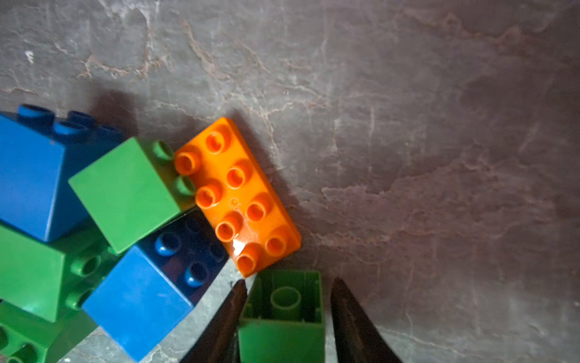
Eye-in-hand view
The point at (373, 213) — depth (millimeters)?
95 millimeters
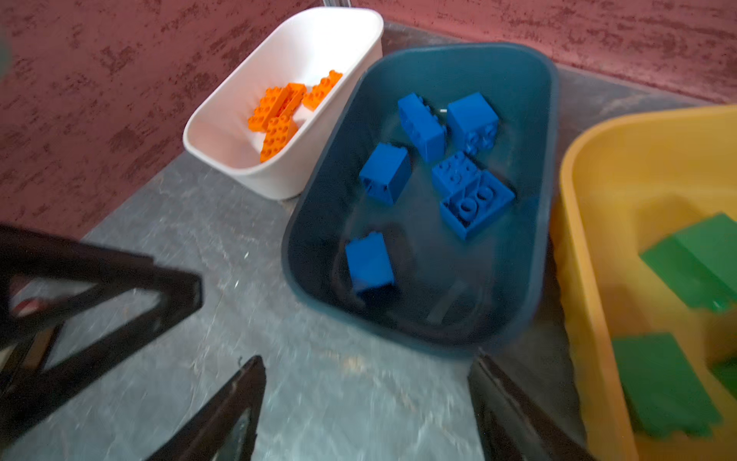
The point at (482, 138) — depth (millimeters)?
240 millimeters
